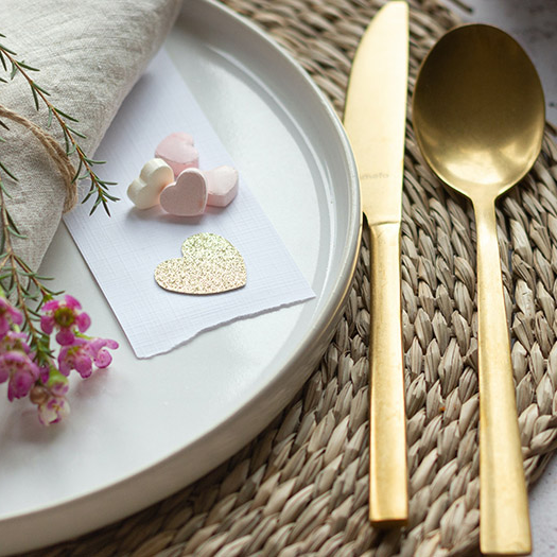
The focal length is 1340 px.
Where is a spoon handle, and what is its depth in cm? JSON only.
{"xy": [499, 405], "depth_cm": 43.2}
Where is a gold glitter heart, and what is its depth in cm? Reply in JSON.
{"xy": [204, 266], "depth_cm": 44.9}
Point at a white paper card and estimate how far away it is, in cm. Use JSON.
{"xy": [164, 232], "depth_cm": 46.3}
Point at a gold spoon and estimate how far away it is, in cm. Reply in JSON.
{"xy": [483, 166], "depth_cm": 51.2}
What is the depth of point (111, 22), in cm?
48.7
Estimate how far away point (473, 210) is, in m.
0.50
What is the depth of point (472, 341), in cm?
46.0
